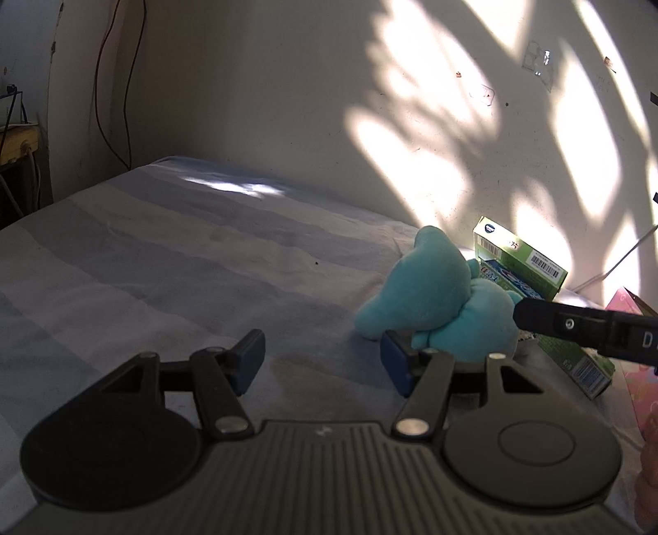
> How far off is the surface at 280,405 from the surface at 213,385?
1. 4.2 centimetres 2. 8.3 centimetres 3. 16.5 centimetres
2.
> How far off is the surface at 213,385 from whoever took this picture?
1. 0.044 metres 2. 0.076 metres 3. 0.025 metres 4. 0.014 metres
2.
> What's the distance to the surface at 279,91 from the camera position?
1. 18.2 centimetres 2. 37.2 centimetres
2.
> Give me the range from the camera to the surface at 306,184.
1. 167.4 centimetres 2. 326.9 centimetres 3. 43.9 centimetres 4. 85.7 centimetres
3.
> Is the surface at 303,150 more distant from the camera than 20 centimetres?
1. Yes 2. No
1.
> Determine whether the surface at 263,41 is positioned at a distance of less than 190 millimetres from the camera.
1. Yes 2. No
2.
